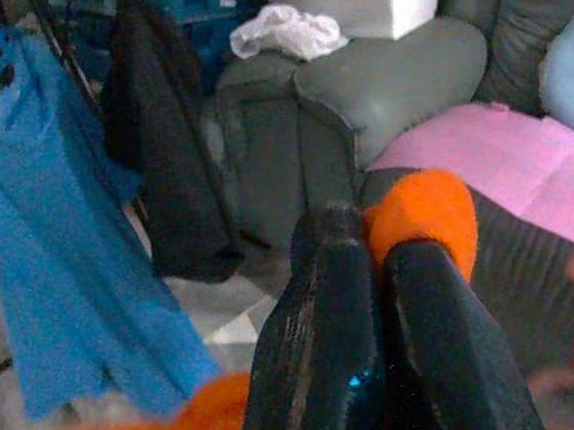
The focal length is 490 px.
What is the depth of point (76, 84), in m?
0.706
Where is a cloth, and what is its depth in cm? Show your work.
Position in the image: (306, 35)
Endpoints: (235, 30), (341, 34)
Size in the image = √((341 - 235)² + (34 - 30)²) = 106 px
Actual size ≈ 22.1 cm
Depth = focal length · actual size / size in the image = 490 · 22.1 / 106 = 102.2 cm
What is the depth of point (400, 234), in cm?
8.0
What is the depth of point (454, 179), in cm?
9.4
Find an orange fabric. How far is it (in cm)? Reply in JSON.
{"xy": [428, 205], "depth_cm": 8.5}
